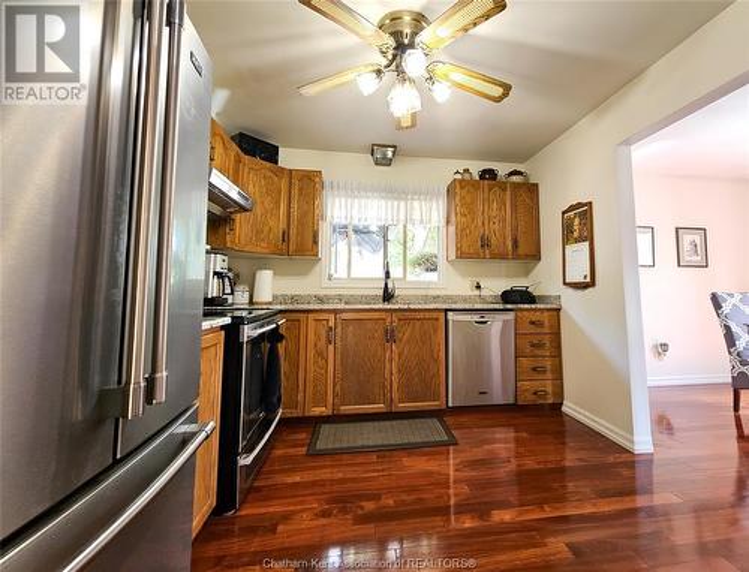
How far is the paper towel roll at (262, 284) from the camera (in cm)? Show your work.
Endpoints: (263, 269), (262, 304)
True size ~ 33.1 cm
Size in pixels = sqrt((263 - 262)**2 + (304 - 269)**2) = 35 px
Focal length ~ 320 px
Distance = focal length * true size / size in pixels = 320 * 33.1 / 35 = 302.6 cm
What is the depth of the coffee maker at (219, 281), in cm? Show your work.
Endpoints: (220, 252), (218, 305)
True size ~ 38.4 cm
Size in pixels = sqrt((220 - 218)**2 + (305 - 252)**2) = 53 px
Distance = focal length * true size / size in pixels = 320 * 38.4 / 53 = 231.8 cm
